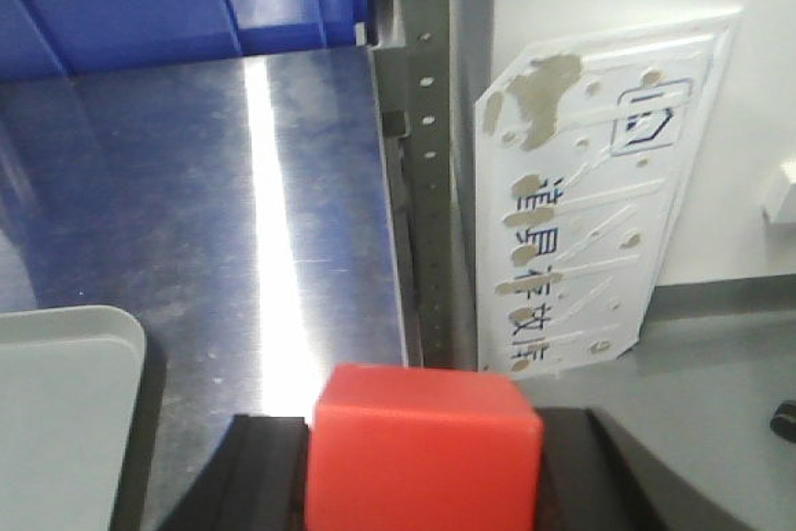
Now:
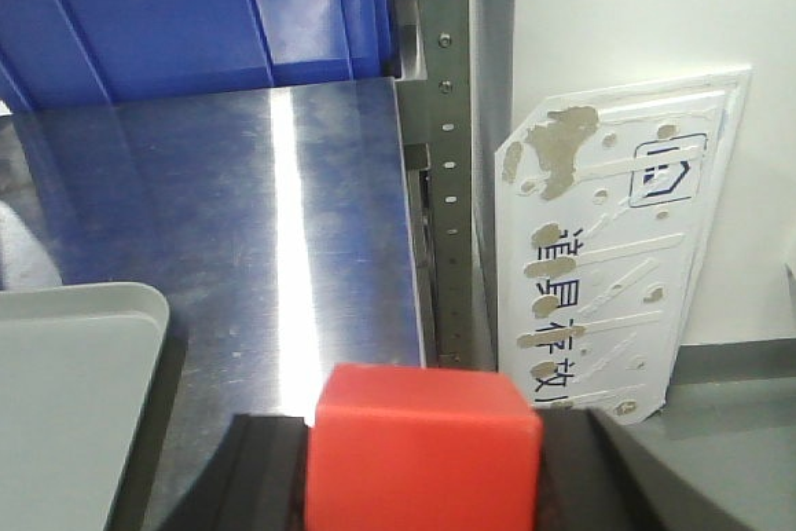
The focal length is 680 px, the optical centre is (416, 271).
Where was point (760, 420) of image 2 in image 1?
[729, 354]
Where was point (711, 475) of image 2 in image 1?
[680, 408]
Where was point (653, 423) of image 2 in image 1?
[626, 360]
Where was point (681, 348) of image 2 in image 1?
[655, 289]
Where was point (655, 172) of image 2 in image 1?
[637, 120]
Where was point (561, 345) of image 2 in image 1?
[539, 291]
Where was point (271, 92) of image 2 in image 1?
[239, 64]
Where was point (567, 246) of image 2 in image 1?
[546, 196]
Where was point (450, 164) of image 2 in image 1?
[429, 119]
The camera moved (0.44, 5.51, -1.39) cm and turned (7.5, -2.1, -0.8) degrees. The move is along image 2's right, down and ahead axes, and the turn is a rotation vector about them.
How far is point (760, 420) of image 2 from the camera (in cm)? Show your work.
Match in image 1: (729, 354)
Lens distortion: small
With the camera's turn undone = (729, 354) rotated by (-7.5, 2.1, 0.8) degrees = (766, 454)
Parallax in y = 454 - 420 = 34 px
Pixels from centre = 454 - 271 = 183 px
Depth = (focal length * move down - pixels from centre * move ahead) / parallax = (680 * 5.51 - 183 * (-1.39)) / 34 = (3746.8 - (-254.37)) / 34 = 4001.17 / 34 = 117.7 cm
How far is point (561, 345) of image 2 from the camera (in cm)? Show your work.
Match in image 1: (539, 291)
Lens distortion: small
With the camera's turn undone = (539, 291) rotated by (-7.5, 2.1, 0.8) degrees = (566, 383)
Parallax in y = 383 - 345 = 38 px
Pixels from centre = 383 - 271 = 112 px
Depth = (focal length * move down - pixels from centre * move ahead) / parallax = (680 * 5.51 - 112 * (-1.39)) / 38 = (3746.8 - (-155.68)) / 38 = 3902.48 / 38 = 102.7 cm
